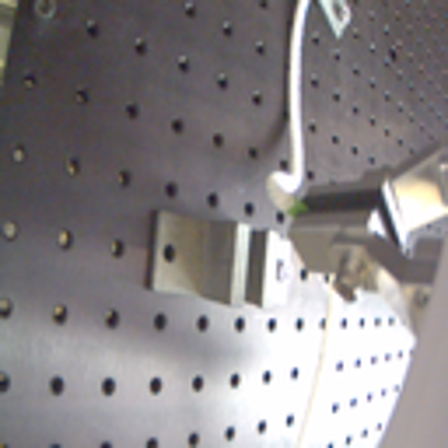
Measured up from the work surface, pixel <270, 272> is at 2.9 cm.
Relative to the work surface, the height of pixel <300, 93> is 0.0 cm.
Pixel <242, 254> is 2.9 cm above the work surface.
